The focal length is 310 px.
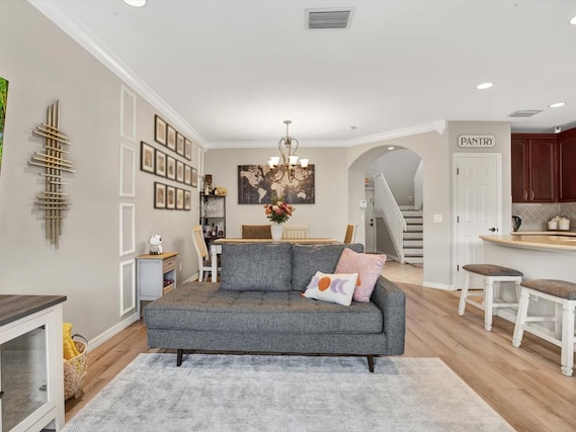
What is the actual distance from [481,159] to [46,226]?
571cm

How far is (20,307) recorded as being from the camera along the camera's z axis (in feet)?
4.71

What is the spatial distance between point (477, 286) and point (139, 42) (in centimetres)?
559

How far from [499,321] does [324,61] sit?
134 inches

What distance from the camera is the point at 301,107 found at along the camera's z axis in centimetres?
435

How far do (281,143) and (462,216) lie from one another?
11.1 ft

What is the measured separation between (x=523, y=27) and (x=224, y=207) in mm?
5108

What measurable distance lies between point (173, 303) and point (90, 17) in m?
2.25

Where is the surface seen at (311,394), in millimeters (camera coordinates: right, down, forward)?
(148, 1159, 2057)

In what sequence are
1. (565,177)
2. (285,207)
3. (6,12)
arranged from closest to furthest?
1. (6,12)
2. (285,207)
3. (565,177)

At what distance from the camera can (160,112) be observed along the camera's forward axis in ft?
13.4

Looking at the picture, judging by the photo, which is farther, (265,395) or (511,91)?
(511,91)

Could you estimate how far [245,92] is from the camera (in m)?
3.77

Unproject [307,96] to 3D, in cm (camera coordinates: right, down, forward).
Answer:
(23, -149, 395)

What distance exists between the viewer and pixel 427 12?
2.35 meters

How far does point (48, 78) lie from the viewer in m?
2.14

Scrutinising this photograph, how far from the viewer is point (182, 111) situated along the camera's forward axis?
4426 mm

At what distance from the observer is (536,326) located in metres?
3.14

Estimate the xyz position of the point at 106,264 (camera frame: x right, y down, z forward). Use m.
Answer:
(-1.67, 0.45, 2.84)

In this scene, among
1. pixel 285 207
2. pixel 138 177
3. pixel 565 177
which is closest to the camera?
pixel 138 177

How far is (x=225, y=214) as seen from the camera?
634 cm

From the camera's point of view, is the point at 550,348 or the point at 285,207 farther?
the point at 285,207

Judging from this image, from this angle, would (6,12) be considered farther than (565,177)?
No
